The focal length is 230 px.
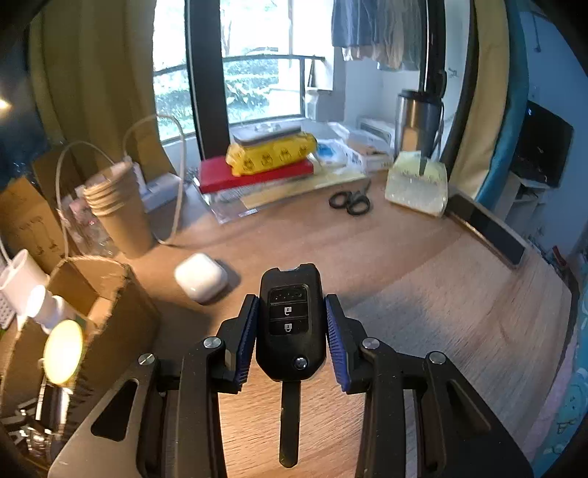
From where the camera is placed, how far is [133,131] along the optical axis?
0.283 m

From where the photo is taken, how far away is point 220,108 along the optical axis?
41.6 centimetres

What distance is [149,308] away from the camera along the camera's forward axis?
0.160 m

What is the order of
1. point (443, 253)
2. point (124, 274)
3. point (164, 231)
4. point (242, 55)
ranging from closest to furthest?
point (124, 274) < point (443, 253) < point (164, 231) < point (242, 55)

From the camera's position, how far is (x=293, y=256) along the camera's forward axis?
0.800 feet

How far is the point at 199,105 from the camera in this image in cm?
39.3

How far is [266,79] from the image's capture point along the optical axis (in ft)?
5.905

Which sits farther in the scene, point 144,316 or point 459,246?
point 459,246

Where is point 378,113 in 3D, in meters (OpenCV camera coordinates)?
(0.944, -1.355, 2.022)

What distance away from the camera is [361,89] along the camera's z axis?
179.4 cm

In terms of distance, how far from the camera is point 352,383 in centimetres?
6.2

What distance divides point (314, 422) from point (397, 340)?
0.312 ft

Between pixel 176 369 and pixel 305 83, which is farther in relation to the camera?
pixel 305 83

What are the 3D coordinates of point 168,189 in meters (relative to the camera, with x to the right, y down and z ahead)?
(-0.211, -0.088, 0.345)

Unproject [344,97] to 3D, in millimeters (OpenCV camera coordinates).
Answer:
(524, -1368, 1812)

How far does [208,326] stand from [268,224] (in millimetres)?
150

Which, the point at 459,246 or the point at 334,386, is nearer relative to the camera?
the point at 334,386

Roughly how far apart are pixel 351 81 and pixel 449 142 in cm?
148.9

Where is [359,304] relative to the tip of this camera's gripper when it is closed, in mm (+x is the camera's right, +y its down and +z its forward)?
(62, 22, 64)

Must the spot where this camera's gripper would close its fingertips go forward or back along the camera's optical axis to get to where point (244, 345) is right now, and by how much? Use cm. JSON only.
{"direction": "back", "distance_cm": 5.0}

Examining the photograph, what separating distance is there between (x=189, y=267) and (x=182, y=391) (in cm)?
17.2

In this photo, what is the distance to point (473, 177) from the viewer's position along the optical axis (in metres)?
0.664

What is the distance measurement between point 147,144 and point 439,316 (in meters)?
0.476

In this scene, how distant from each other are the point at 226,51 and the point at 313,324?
2231 millimetres

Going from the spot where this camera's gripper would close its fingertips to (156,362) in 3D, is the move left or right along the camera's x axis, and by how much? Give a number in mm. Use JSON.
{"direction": "left", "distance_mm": 50}

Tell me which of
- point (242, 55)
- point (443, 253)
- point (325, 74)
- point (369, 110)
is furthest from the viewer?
point (369, 110)

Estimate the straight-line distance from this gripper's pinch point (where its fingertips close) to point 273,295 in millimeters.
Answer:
19
